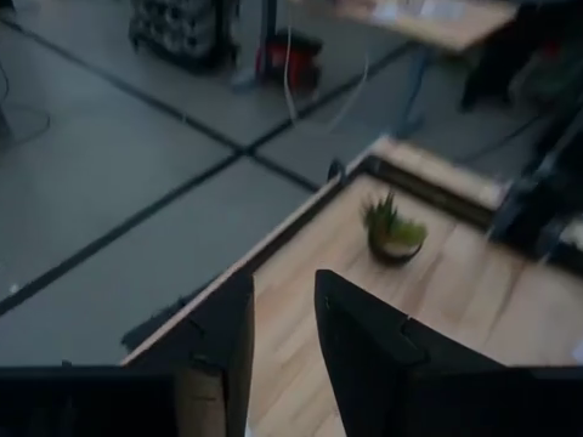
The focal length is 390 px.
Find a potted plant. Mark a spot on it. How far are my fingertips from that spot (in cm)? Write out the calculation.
Where the fingertips would meet: at (286, 291), depth ≈ 11.0 cm
Potted plant: at (396, 232), depth ≈ 74.0 cm
Ahead = object depth - fingertip depth = 74.0 - 11.0 = 63.0 cm
Right of the fingertips ≈ 26.7 cm
Down from the fingertips ≈ 0.0 cm
Straight-line distance = sqrt(ahead^2 + right^2 + down^2) = sqrt(63.0^2 + 26.7^2 + 0.0^2) = 68.4 cm
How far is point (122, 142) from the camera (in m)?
2.548
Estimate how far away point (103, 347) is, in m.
1.542
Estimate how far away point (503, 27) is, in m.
2.052
